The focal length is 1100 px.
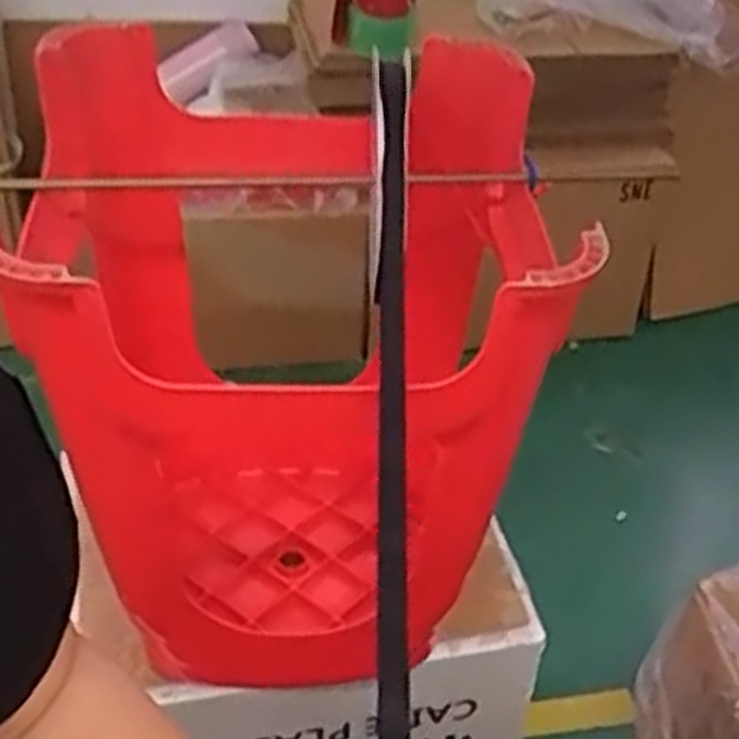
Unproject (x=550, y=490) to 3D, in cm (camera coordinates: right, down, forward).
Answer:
(27.1, 18.2, 162.5)

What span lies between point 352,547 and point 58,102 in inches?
18.89

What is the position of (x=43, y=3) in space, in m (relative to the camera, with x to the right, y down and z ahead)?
(-0.481, -0.539, 1.695)

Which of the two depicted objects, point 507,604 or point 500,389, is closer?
point 500,389

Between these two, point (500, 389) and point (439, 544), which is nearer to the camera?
point (500, 389)

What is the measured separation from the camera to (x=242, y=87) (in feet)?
5.362

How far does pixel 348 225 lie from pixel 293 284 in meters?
0.124

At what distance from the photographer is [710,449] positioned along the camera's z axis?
169.7 cm

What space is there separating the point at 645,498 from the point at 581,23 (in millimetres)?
717

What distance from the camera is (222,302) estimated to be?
172.0cm

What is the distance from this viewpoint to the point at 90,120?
87.6 centimetres

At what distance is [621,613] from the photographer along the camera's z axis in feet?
4.791

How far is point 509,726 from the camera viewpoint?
1067 millimetres

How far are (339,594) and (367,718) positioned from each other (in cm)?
11.9

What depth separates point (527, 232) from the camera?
0.875 metres

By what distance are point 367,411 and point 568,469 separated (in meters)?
0.654

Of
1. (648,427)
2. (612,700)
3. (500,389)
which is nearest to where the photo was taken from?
(500,389)

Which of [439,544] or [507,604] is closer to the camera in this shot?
[439,544]

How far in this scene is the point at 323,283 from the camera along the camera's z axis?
1700mm

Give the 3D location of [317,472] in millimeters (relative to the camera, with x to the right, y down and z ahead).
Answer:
(-54, 109, 1153)

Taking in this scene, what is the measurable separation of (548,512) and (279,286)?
537mm

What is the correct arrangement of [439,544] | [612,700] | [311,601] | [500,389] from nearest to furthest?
[500,389]
[439,544]
[311,601]
[612,700]

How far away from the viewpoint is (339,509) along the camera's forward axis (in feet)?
3.547
